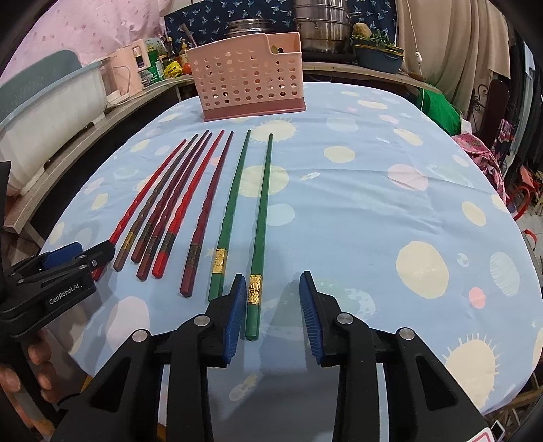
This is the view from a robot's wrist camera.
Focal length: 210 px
can see the outer green chopstick:
Yes.
the spot at pixel (295, 124) distance from lens:
0.277m.
